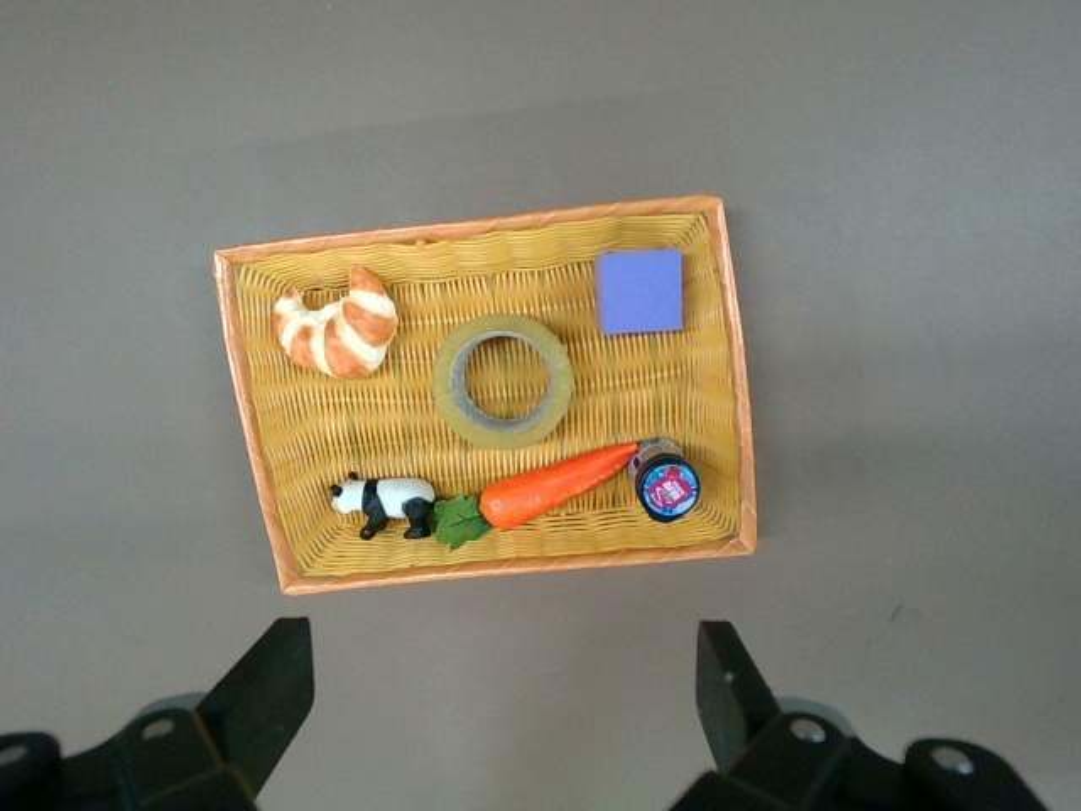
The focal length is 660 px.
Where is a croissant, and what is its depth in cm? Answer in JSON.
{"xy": [343, 338], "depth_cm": 52.0}
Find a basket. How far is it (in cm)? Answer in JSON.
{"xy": [316, 426], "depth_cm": 57.5}
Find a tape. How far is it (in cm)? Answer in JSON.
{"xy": [482, 429], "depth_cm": 53.4}
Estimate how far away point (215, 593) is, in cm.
61.0
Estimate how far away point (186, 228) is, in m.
0.56
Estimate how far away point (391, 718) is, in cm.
62.5
